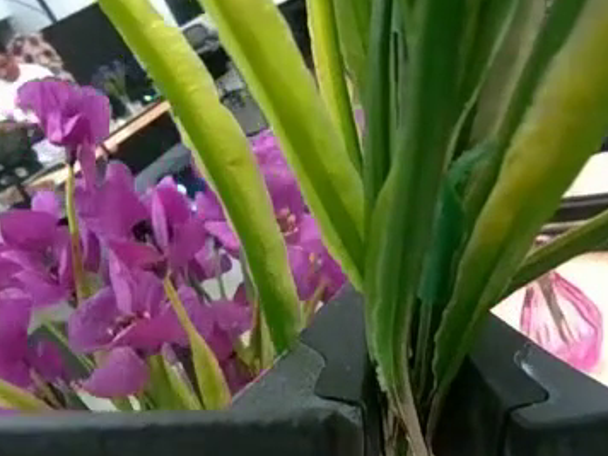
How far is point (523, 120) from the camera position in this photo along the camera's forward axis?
0.06 metres

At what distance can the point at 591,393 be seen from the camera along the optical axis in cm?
6.0

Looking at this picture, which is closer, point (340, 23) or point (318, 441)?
point (318, 441)

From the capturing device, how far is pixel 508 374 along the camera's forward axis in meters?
0.07

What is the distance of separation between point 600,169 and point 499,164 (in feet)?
2.10

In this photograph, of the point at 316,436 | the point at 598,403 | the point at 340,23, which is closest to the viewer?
the point at 316,436

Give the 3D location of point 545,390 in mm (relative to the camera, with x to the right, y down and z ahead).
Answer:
(27, 18, 61)

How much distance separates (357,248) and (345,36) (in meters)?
0.03

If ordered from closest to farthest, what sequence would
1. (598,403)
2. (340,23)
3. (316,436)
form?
(316,436)
(598,403)
(340,23)

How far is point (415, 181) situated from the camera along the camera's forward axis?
6.6cm

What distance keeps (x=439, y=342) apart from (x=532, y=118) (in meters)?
0.03

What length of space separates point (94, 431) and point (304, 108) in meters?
0.05

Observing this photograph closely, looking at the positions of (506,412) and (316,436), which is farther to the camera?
(506,412)

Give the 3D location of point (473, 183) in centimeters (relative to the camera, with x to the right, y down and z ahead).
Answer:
(2.2, -0.6, 7.0)

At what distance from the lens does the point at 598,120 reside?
0.06 meters

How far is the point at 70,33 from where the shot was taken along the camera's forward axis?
145.95 inches

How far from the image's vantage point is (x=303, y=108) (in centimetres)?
7.6

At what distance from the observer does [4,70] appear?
3667mm

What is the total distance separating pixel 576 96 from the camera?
0.195 feet

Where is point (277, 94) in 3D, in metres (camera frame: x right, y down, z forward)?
(-0.003, -0.018, 0.075)

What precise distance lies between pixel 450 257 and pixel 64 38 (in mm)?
4159

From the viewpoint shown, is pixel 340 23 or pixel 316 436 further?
pixel 340 23
